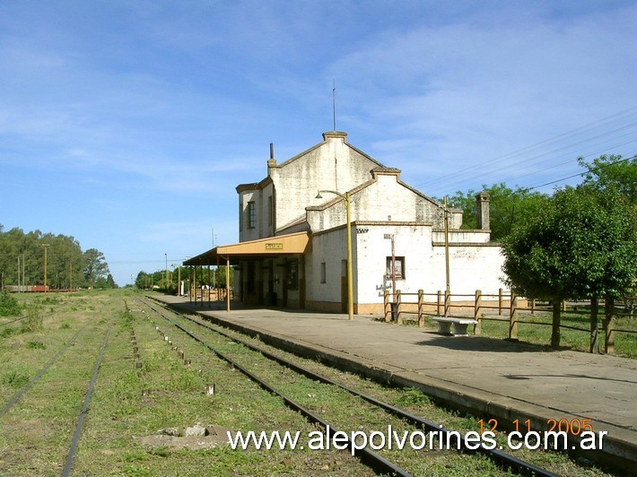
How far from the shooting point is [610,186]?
1373 cm

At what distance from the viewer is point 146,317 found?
34.5 metres

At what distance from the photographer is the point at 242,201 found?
48219 mm

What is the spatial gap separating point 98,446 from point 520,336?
14.0 metres

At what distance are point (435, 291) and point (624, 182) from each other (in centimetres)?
2786

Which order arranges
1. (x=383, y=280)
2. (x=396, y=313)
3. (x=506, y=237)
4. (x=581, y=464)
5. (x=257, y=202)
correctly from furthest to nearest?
(x=257, y=202) → (x=383, y=280) → (x=396, y=313) → (x=506, y=237) → (x=581, y=464)

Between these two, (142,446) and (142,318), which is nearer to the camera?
(142,446)

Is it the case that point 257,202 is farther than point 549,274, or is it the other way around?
point 257,202

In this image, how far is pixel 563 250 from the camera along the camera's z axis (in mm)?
12984

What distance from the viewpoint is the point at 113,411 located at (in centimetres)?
927

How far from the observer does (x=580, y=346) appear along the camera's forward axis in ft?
49.0

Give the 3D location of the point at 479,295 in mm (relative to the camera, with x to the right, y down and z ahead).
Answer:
(4856, 1718, 19078)

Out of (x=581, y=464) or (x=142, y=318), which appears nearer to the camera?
(x=581, y=464)

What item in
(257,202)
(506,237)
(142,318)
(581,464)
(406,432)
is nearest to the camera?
(581,464)

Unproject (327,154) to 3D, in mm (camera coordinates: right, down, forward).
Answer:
(559, -5499, 41469)

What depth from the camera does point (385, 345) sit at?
15.6 metres

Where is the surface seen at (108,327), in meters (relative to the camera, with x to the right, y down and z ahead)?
(-9.37, 3.98, 28.17)

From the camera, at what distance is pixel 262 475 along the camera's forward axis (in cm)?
618

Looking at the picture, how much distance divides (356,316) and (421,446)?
20372mm

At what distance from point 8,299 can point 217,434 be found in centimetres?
4026

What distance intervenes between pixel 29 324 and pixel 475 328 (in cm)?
1736

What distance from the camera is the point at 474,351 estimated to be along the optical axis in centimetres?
1402

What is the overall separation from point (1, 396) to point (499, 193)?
236ft
